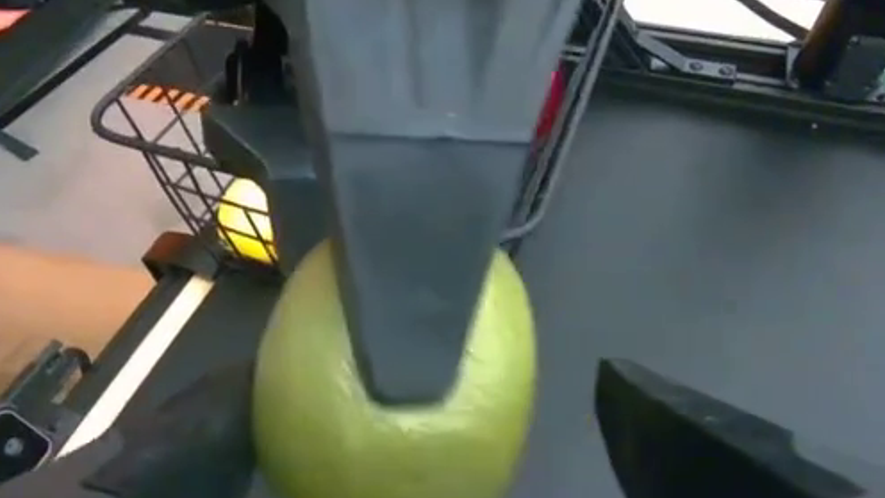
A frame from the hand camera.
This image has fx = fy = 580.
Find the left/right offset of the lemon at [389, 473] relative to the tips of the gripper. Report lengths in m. 0.010 metres to the left
